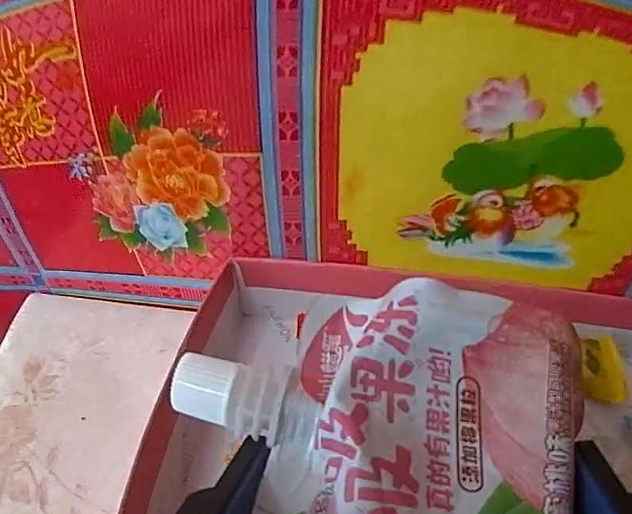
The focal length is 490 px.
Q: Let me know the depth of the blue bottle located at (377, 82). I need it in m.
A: can't see any blue bottle
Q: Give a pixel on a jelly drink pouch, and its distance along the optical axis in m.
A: (430, 441), 0.093 metres
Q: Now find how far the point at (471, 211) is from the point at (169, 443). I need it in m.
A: 0.130
